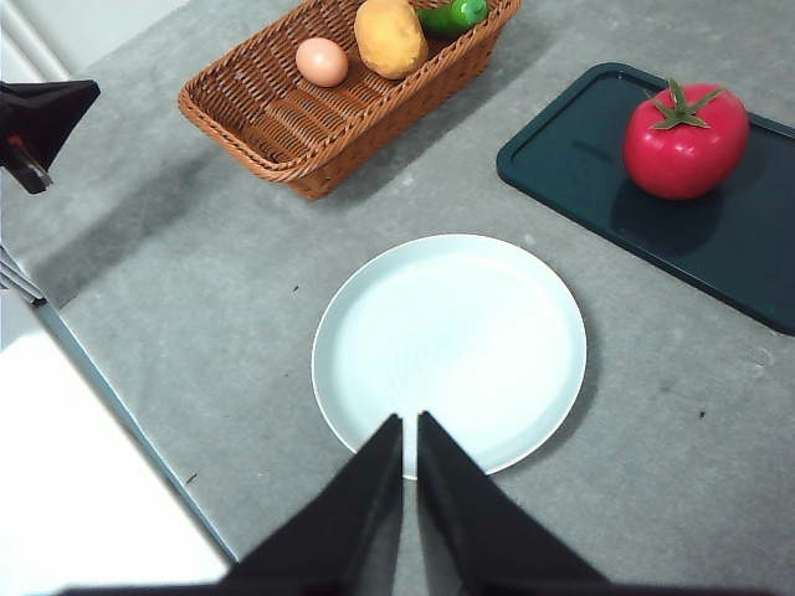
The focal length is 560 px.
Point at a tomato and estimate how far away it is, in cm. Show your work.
Position in the image: (683, 139)
Edge pixels: (679, 199), (693, 84)
Size in pixels = √((693 - 679)² + (199 - 84)²) = 116 px
Real size ≈ 7.9 cm
Distance from the camera = focal length · real size / size in pixels = 560 · 7.9 / 116 = 38.1 cm
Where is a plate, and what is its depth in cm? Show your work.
Position in the image: (362, 323)
Edge pixels: (318, 327), (584, 371)
Size in pixels = √((584 - 318)² + (371 - 327)²) = 270 px
Real size ≈ 18.6 cm
Distance from the camera = focal length · real size / size in pixels = 560 · 18.6 / 270 = 38.6 cm
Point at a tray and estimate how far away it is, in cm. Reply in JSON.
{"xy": [584, 168], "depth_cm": 45.5}
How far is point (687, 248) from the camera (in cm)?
39.5
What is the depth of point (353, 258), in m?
0.46
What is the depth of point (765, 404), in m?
0.33
